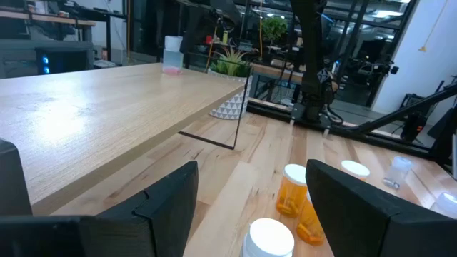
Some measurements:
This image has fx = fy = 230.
If the gripper has to reach the orange bottle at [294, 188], which way should it move vertically in the image, up or down?
Answer:
down
with the gripper stationary, does the white cap at [294, 172] need to move left to line up with it? Reply YES or NO.
Answer:
YES
which side of the image does the orange bottle need to move toward to line up with the gripper?
Answer:
left
Gripper should back off from the white cap at [294, 172]. Down or up in the image?
Answer:
up
